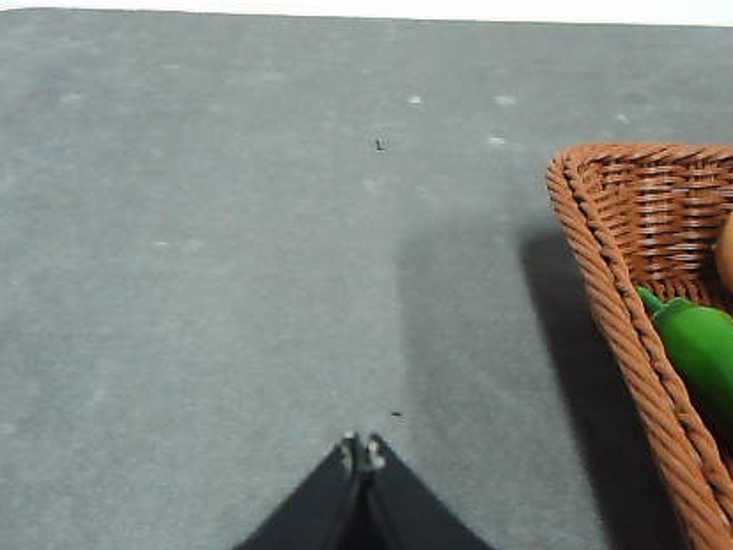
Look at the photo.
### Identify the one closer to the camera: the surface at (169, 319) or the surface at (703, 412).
The surface at (703, 412).

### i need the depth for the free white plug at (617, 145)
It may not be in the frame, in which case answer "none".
none

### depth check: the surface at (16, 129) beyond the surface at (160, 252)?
Yes.

